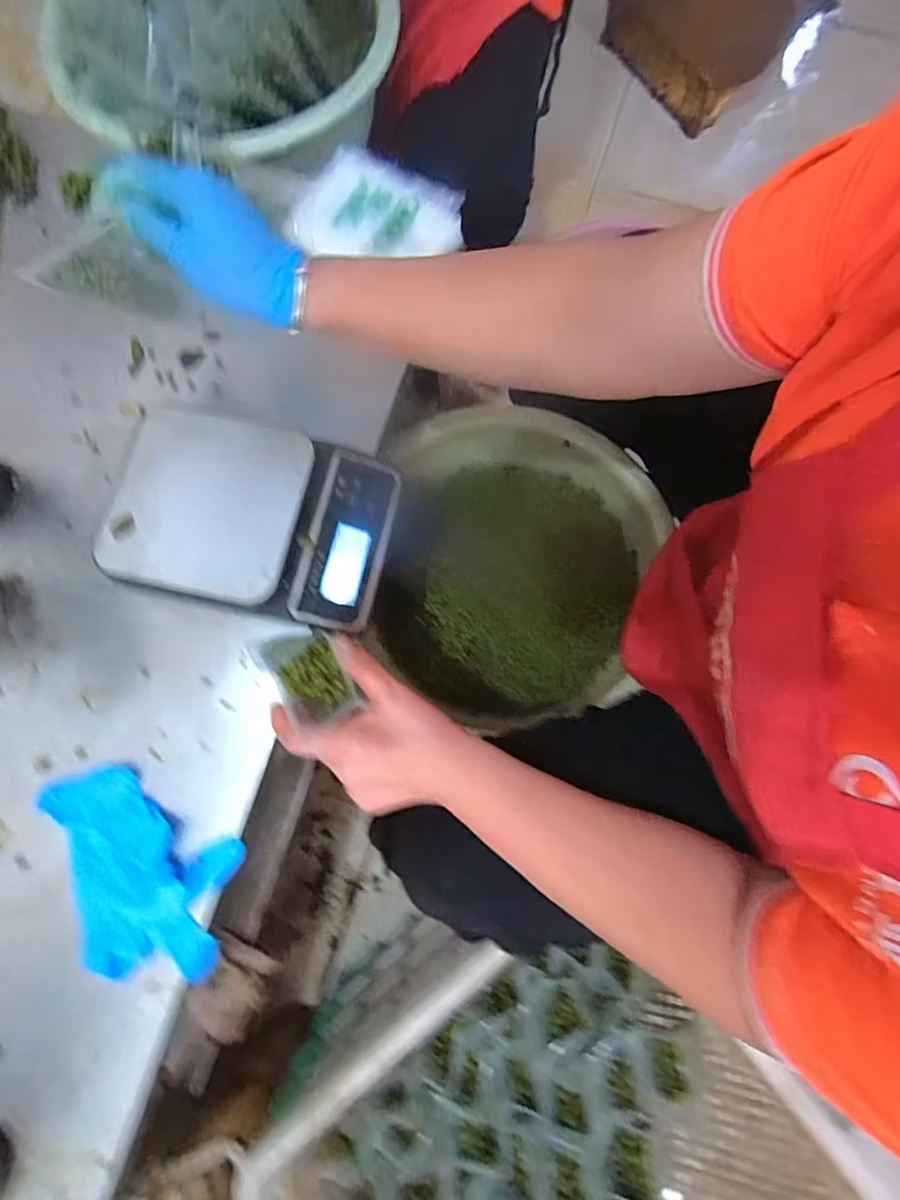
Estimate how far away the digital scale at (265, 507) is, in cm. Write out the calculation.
Endpoints: (116, 486), (388, 550)
True size ≈ 22.8 cm
Size in pixels = √((388 - 116)² + (550 - 486)²) = 279 px
Focal length ≈ 500 px
Depth = focal length · true size / size in pixels = 500 · 22.8 / 279 = 40.9 cm
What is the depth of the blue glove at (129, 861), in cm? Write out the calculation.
Endpoints: (121, 763), (121, 981)
True size ≈ 16.2 cm
Size in pixels = 981 - 763 = 218 px
Depth = focal length · true size / size in pixels = 500 · 16.2 / 218 = 37.2 cm
